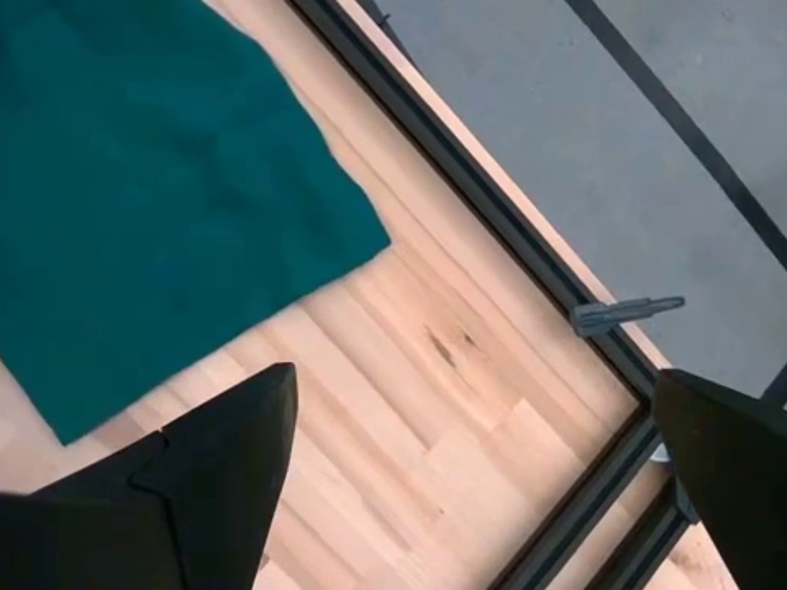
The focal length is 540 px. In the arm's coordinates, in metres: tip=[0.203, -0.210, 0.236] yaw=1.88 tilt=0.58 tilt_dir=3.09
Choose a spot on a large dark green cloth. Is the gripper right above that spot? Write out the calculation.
Large dark green cloth: at (136, 207)
Going straight down, the gripper lands at: (351, 394)
Gap right in the image ≈ -0.134 m
Gap up in the image ≈ 0.110 m
Image right, in the arm's axes = (cos(yaw), sin(yaw)) = (cos(1.88), sin(1.88)) = (-0.304, 0.953)
Image up, in the arm's axes = (-sin(yaw), cos(yaw)) = (-0.953, -0.304)
Move = gap right × image right + gap up × image up = -0.134 × (-0.304, 0.953) + 0.110 × (-0.953, -0.304) = (-0.064, -0.161) m
Target = tip + move = (0.203, -0.210) + (-0.064, -0.161) = (0.139, -0.371) m
Length of the move = √((-0.064)² + (-0.161)²) = 0.173 m
Lined up (within 0.02 m)? 0.173 ≥ 0.02, so no
